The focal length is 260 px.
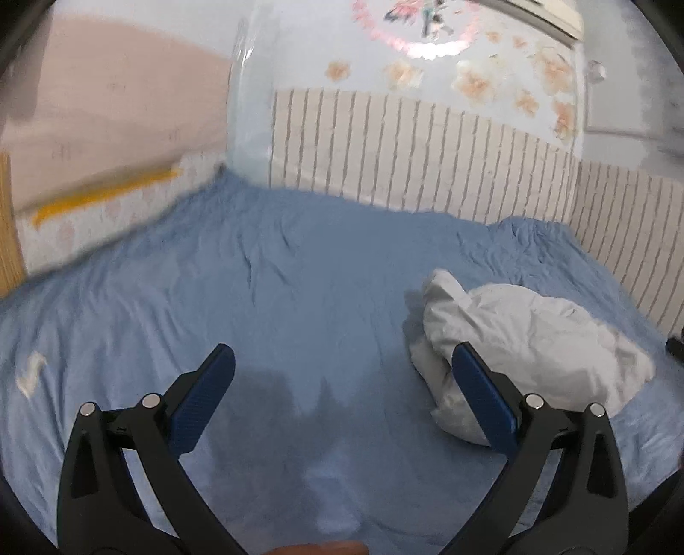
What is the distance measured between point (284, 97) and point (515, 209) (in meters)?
1.391

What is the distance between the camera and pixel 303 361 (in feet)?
1.290

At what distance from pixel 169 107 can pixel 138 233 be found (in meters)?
0.508

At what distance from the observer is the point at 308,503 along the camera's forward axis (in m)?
0.201

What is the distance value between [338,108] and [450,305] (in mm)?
1167

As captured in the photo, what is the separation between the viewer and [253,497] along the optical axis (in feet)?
0.647

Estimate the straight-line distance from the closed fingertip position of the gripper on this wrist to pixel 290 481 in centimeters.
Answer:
21.4

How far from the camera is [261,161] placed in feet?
4.205

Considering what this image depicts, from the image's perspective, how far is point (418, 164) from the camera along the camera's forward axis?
121.7 centimetres

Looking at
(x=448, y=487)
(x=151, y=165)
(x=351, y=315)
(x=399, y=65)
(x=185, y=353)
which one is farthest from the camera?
(x=399, y=65)

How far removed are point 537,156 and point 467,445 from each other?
5.036 ft

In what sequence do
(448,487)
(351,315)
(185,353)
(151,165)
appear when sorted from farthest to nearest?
(151,165) > (351,315) > (185,353) > (448,487)

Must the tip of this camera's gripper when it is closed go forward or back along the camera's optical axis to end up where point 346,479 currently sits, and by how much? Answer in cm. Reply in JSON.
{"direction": "forward", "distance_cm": 10.2}

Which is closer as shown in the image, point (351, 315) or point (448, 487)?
point (448, 487)

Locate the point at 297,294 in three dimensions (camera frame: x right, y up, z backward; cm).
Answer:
(-9.4, -3.3, -54.7)

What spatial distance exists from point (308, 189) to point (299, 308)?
98.3 cm

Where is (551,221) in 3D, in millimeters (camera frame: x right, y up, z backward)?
(1269, 346, -1230)

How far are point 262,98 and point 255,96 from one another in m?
0.042

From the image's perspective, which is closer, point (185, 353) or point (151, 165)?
point (185, 353)

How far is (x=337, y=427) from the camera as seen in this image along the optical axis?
29.7 cm

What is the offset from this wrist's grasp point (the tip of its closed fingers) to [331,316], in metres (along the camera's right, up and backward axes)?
(-0.022, -0.037, -0.366)

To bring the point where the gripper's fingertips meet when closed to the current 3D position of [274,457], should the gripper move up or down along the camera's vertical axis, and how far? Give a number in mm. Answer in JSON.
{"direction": "down", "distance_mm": 170}

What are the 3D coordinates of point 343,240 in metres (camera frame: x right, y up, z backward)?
(0.002, 0.116, -0.821)

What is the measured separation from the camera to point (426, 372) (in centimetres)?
36.1

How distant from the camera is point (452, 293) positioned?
0.431m

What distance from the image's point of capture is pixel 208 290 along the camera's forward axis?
52.0 centimetres

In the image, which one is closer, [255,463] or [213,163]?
[255,463]
